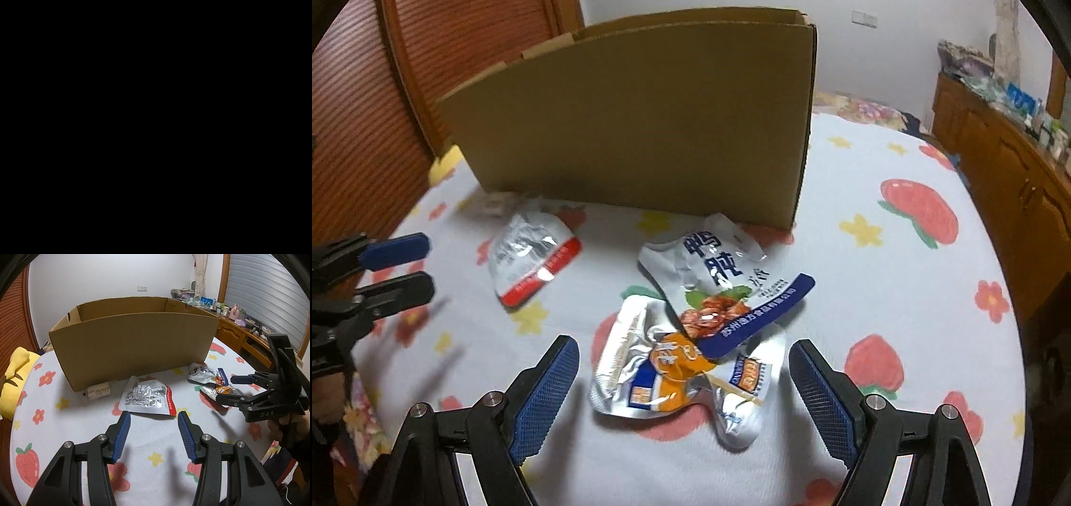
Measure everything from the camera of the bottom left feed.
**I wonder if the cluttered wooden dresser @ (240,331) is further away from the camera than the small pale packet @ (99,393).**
Yes.

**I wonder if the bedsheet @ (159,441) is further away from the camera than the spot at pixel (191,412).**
No.

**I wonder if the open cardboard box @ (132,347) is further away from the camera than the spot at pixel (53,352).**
No.

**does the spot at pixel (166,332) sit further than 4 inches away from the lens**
Yes.

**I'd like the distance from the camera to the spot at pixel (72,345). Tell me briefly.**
The range from the camera to the spot at pixel (72,345) is 5 inches.

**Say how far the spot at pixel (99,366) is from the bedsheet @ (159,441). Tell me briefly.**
distance from the spot at pixel (99,366) to the bedsheet @ (159,441) is roughly 6 inches

